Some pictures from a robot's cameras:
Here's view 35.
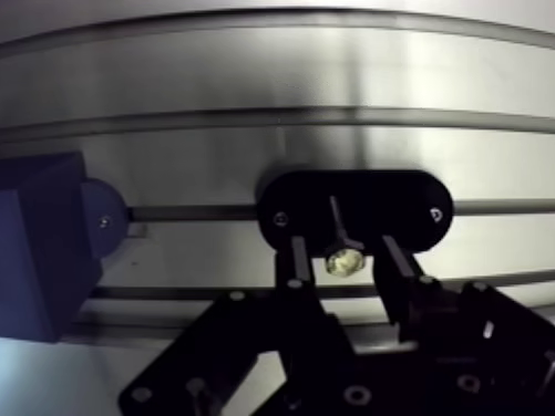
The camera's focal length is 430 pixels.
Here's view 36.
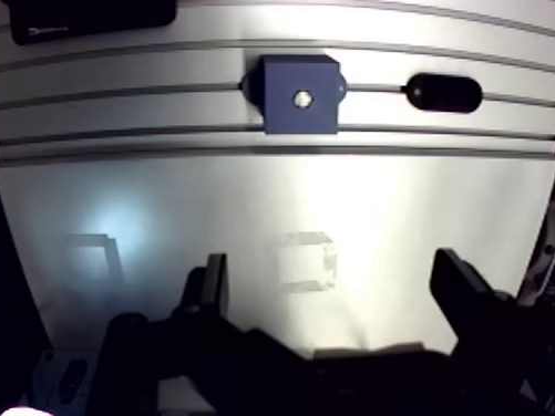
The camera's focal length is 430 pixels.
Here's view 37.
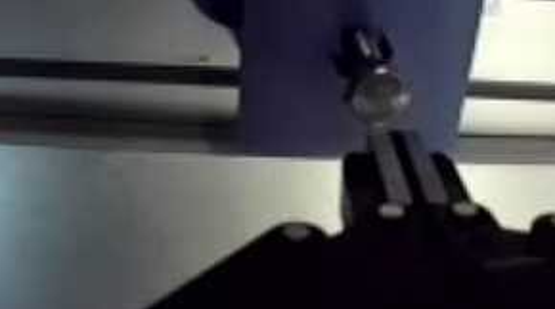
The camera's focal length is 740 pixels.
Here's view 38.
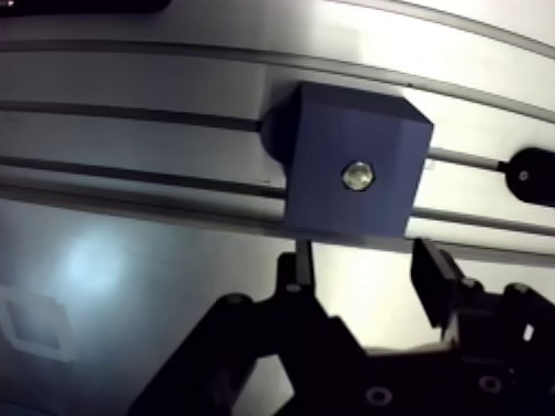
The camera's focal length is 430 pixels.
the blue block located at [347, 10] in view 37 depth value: 8.6in
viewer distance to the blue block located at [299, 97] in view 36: 16.2in
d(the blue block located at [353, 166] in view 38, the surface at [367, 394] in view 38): 6.6in
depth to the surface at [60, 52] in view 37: 11.8in
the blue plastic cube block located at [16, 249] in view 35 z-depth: 6.0in
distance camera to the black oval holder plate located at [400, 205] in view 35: 8.3in
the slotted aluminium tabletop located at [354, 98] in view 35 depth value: 8.0in
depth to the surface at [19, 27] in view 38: 10.3in
